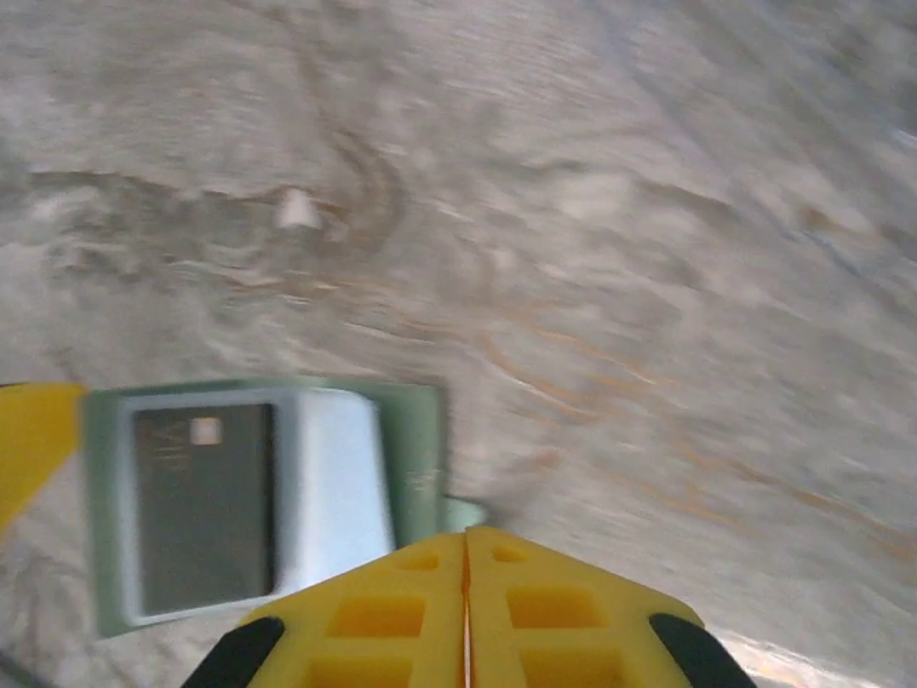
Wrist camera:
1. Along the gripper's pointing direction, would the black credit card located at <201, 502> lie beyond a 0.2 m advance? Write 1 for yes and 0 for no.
0
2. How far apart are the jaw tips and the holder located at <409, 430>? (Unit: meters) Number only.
0.126
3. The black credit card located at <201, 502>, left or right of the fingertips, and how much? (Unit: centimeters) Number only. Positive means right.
-10.7
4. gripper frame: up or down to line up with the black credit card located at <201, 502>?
down
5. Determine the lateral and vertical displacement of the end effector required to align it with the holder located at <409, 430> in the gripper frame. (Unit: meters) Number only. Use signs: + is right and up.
[-0.021, -0.051]
